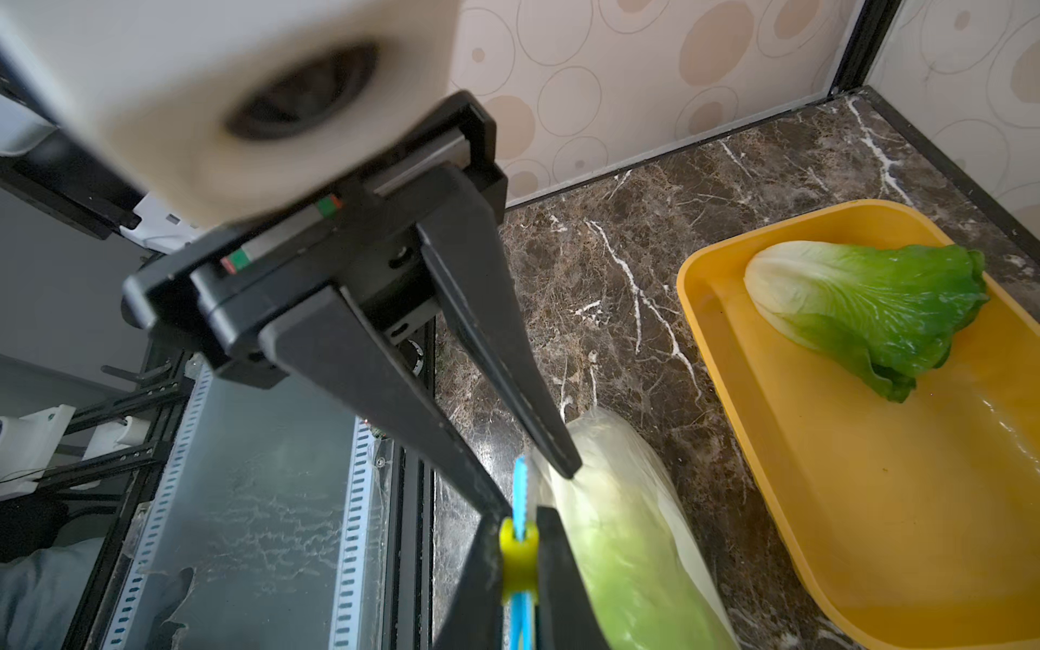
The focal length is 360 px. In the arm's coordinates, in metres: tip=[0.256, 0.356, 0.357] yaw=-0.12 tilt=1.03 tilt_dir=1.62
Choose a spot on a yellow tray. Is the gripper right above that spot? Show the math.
Yellow tray: pixel (901, 535)
Spot straight below the gripper: (520, 529)
Offset right in the image ≈ 0.253 m
Offset up in the image ≈ 0.012 m
Image right, in the arm's axes = (cos(yaw), sin(yaw)) = (cos(-0.12), sin(-0.12)) = (0.993, -0.120)
Image up, in the arm's axes = (-sin(yaw), cos(yaw)) = (0.120, 0.993)
Move = offset right × image right + offset up × image up = 0.253 × (0.993, -0.120) + 0.012 × (0.120, 0.993) = (0.253, -0.018) m
Goal = tip + move = (0.256, 0.356) + (0.253, -0.018) = (0.509, 0.338) m
Length of the move = √(0.253² + (-0.018)²) = 0.254 m
Lined up (within 0.02 m)? 0.254 ≥ 0.02, so no
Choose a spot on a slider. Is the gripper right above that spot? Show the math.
Slider: pixel (518, 554)
Spot straight below the gripper: (520, 529)
Offset right in the image ≈ 0.005 m
Offset up in the image ≈ -0.005 m
Image right, in the arm's axes = (cos(yaw), sin(yaw)) = (cos(-0.12), sin(-0.12)) = (0.993, -0.120)
Image up, in the arm's axes = (-sin(yaw), cos(yaw)) = (0.120, 0.993)
Move = offset right × image right + offset up × image up = 0.005 × (0.993, -0.120) + (-0.005) × (0.120, 0.993) = (0.004, -0.006) m
Goal = tip + move = (0.256, 0.356) + (0.004, -0.006) = (0.260, 0.350) m
Length of the move = √(0.004² + (-0.006)²) = 0.007 m
Lined up (within 0.02 m)? 0.007 < 0.02, so yes
